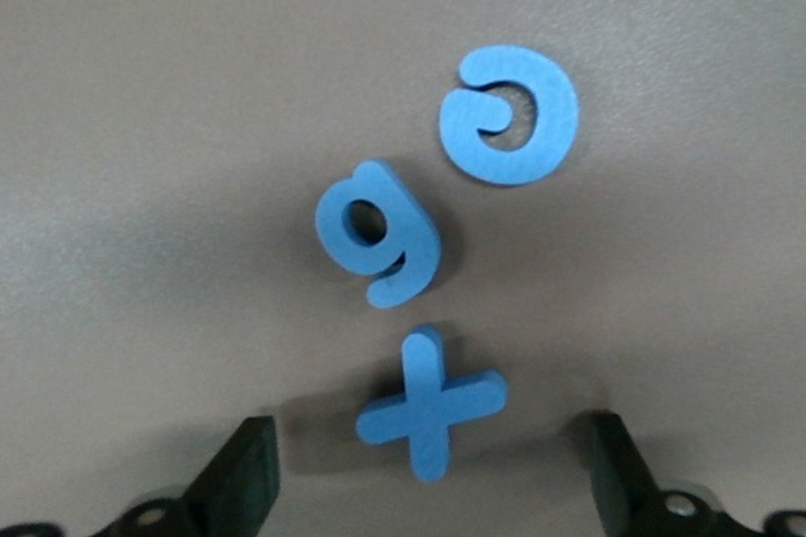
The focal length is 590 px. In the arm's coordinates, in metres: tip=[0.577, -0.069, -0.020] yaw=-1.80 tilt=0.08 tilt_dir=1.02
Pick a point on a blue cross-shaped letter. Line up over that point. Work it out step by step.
Blue cross-shaped letter: pixel (433, 403)
Spot straight below the gripper: (434, 428)
Error right in the picture ≈ 0.002 m
Error up in the picture ≈ 0.016 m
Picture right, in the arm's axes = (cos(yaw), sin(yaw)) = (cos(-1.80), sin(-1.80)) = (-0.227, -0.974)
Picture up, in the arm's axes = (-sin(yaw), cos(yaw)) = (0.974, -0.227)
Move = error right * picture right + error up * picture up = 0.002 * (-0.227, -0.974) + 0.016 * (0.974, -0.227) = (0.015, -0.006) m
Target = tip + move = (0.577, -0.069) + (0.015, -0.006) = (0.592, -0.075) m
Length of the move = sqrt(0.015^2 + (-0.006)^2) = 0.016 m
Lined up before the move (within 0.02 m)? 0.016 < 0.02, so yes
